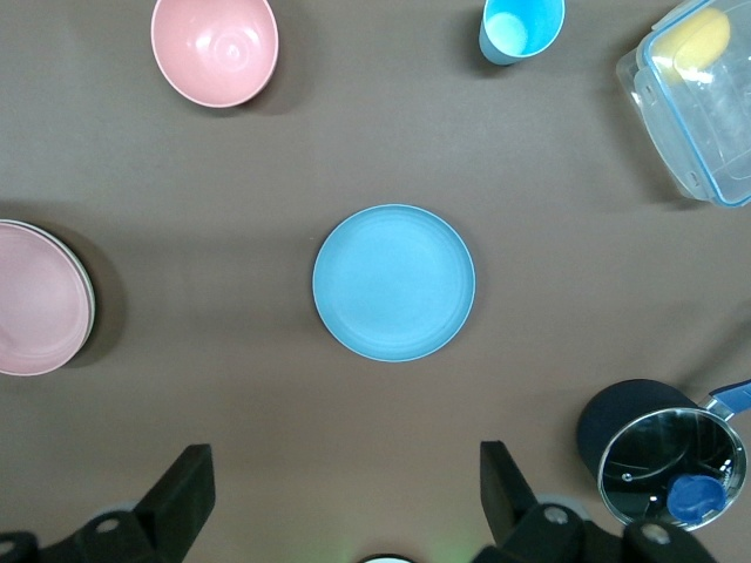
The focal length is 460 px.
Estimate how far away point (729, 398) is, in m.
0.527
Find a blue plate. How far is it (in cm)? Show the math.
Location: (394, 283)
Edge pixels: (337, 226), (450, 339)
Apparent size = √((450 - 337)² + (339 - 226)²) = 160 px
Physical size ≈ 20.2 cm
Distance = focal length × physical size / apparent size = 460 × 20.2 / 160 = 58.1 cm
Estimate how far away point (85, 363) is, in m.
0.617
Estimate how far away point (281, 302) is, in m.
0.588
